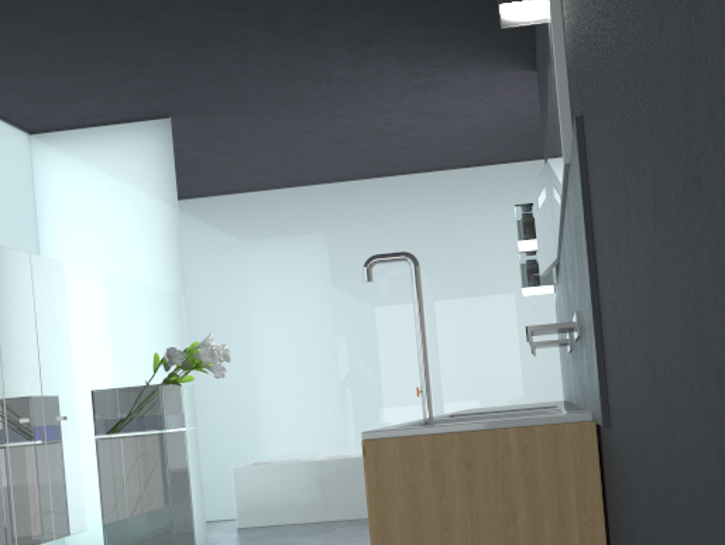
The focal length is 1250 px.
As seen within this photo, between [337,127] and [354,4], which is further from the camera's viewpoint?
[337,127]

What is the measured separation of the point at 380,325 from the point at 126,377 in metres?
4.24

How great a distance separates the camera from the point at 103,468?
986 cm

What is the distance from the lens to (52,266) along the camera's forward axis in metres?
10.1

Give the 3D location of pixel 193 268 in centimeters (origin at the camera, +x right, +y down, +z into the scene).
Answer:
(-197, -3, 1471)

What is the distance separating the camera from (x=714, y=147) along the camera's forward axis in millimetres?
1037

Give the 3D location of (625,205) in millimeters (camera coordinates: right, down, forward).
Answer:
(428, -108, 2047)

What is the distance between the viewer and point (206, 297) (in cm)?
1465

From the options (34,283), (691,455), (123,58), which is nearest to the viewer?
(691,455)

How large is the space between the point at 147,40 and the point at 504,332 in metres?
6.57

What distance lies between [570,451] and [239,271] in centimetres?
1101

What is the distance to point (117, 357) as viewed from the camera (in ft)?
35.3

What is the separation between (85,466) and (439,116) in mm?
4510

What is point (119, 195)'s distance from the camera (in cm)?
1088

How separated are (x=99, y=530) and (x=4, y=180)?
3.04 m

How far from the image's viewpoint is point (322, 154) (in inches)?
512

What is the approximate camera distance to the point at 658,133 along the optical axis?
146 cm

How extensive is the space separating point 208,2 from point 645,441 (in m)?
6.52

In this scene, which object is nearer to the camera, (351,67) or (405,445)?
(405,445)

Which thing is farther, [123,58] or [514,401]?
[514,401]

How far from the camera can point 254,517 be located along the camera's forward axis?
13126 mm

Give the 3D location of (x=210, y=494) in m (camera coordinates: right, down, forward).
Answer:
(-1.77, 2.59, 14.42)

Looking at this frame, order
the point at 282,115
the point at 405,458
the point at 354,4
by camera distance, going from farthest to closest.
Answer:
the point at 282,115
the point at 354,4
the point at 405,458
